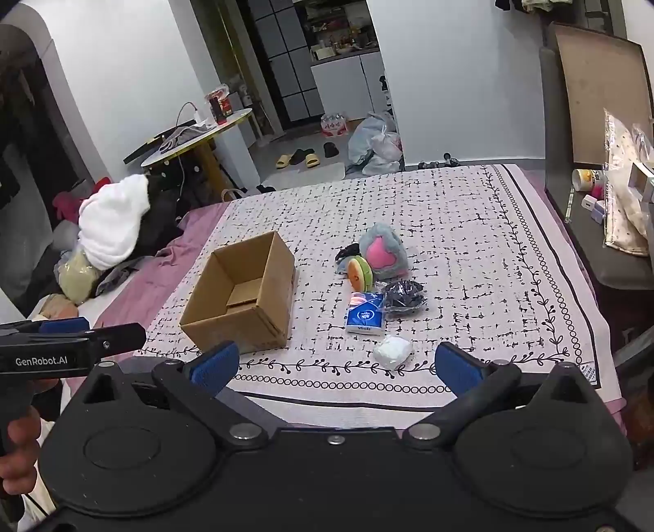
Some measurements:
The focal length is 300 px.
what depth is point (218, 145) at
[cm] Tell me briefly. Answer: About 183.0 centimeters.
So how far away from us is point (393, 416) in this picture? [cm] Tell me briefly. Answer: Around 34.6 centimeters.
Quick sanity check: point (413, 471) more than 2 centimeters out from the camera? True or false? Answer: True.
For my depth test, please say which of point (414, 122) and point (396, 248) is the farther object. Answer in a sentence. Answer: The more distant is point (414, 122).
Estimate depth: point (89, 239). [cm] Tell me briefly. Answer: 79.7 centimeters, roughly.
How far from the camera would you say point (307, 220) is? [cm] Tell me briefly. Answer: Around 77.3 centimeters.
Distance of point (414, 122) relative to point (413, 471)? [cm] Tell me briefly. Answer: Close to 177.7 centimeters.
